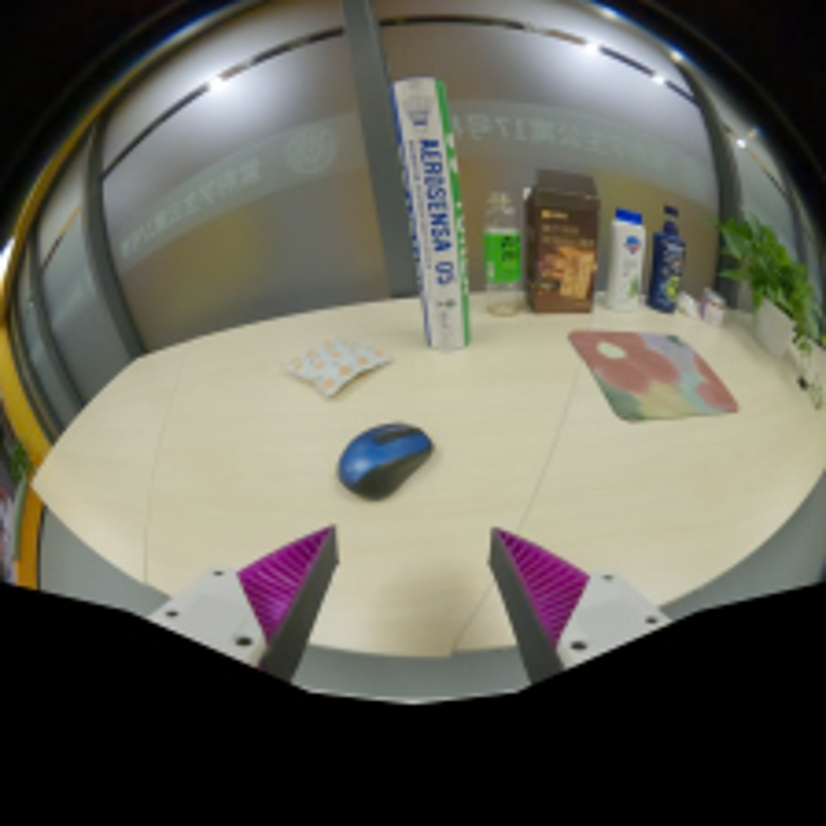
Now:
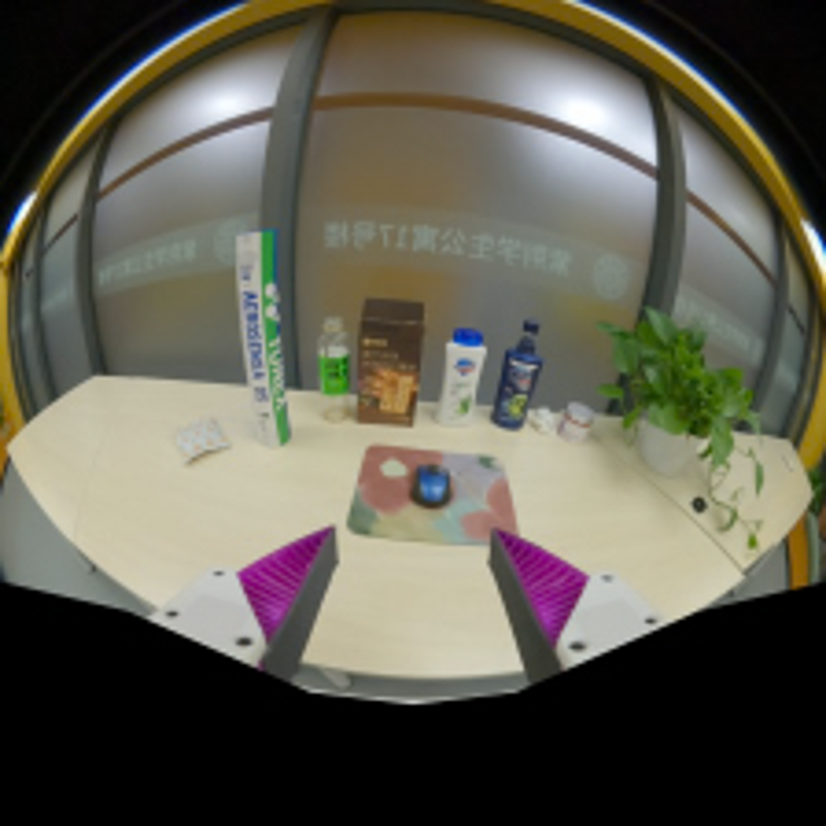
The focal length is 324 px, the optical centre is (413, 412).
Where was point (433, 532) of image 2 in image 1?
[687, 406]
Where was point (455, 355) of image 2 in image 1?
[624, 233]
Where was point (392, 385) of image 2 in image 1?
[573, 265]
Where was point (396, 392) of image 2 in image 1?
[577, 273]
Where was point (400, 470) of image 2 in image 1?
[617, 351]
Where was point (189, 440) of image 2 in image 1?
[328, 364]
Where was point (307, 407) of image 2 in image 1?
hidden
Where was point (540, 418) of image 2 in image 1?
[685, 303]
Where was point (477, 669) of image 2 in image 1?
[768, 528]
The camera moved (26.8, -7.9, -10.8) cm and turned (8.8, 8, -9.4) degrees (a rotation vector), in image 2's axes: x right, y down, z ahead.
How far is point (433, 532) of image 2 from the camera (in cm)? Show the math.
Match in image 1: (687, 406)
Lens distortion: too large to triangulate
Depth ≈ 44.1 cm
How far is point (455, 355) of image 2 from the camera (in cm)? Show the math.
Match in image 1: (624, 233)
Lens distortion: too large to triangulate
Depth ≈ 59.9 cm
